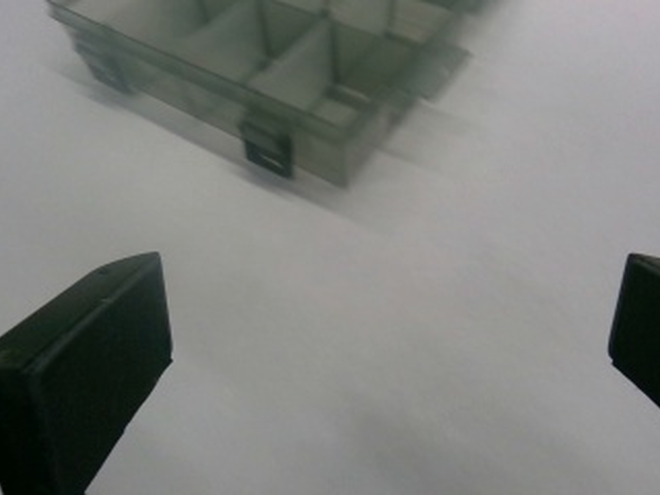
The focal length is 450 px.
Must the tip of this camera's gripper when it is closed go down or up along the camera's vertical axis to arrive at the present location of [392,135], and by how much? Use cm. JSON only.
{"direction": "up", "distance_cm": 6.5}

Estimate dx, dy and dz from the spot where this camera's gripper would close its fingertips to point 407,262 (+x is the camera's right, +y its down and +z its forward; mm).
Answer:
(21, 0, 81)

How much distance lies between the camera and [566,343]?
0.170 meters

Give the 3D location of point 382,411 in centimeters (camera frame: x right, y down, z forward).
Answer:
(1.9, 5.9, 16.0)

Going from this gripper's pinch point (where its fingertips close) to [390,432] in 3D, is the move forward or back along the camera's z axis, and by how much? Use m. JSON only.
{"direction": "forward", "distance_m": 0.045}

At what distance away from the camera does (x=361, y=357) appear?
6.75 inches

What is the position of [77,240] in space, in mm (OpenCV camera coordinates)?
(-116, -3, 209)

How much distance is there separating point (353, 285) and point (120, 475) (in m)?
0.108

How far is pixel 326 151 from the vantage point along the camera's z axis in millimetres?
196

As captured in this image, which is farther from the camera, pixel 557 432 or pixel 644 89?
pixel 644 89

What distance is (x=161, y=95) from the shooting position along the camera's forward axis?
251mm

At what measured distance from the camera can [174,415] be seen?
164 mm

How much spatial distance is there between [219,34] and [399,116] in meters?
0.102

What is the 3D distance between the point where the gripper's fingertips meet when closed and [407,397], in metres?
0.072

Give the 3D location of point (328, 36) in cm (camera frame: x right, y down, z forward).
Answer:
(0.0, -10.7, 22.5)

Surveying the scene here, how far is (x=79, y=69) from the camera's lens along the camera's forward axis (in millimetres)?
280

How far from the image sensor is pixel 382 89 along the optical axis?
0.639 feet

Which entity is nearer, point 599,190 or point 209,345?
point 209,345

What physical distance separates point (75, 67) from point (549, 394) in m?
0.313

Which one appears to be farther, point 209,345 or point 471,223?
point 471,223

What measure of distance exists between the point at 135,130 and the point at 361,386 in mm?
183

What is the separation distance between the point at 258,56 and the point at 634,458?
0.850 ft

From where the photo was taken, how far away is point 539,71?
257 millimetres

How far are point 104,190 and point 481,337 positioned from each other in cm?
18.9

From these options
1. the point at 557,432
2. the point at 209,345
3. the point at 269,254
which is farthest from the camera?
the point at 269,254

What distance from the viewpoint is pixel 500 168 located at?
0.219 m

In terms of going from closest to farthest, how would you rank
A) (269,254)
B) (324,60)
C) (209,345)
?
(209,345) → (269,254) → (324,60)
